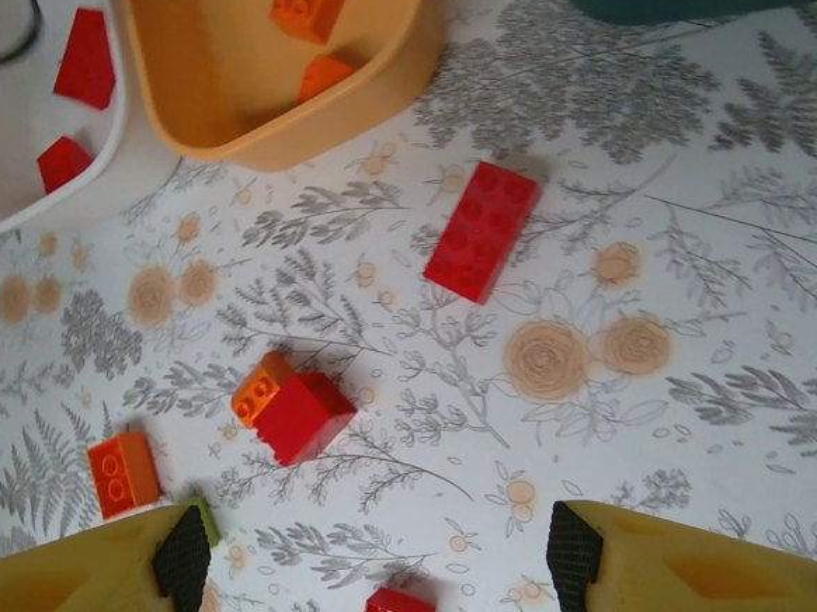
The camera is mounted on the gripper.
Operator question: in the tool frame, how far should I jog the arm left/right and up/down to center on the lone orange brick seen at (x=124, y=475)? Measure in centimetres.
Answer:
15.8 centimetres to the left, then 16.6 centimetres down
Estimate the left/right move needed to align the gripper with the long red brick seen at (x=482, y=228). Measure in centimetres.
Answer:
5.3 centimetres to the right
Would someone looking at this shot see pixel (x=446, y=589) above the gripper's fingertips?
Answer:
no
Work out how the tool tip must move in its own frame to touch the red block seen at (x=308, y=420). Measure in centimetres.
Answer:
3.3 centimetres to the left, then 9.4 centimetres down, then 16.4 centimetres forward
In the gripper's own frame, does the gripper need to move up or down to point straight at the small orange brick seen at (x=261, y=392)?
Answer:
down
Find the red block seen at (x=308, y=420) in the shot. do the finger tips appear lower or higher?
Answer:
lower
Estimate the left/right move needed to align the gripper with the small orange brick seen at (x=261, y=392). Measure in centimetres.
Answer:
5.9 centimetres to the left
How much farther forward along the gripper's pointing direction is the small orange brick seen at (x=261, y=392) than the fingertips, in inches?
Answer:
about 7.2 inches
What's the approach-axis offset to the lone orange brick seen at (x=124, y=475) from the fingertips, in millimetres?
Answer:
about 206 millimetres
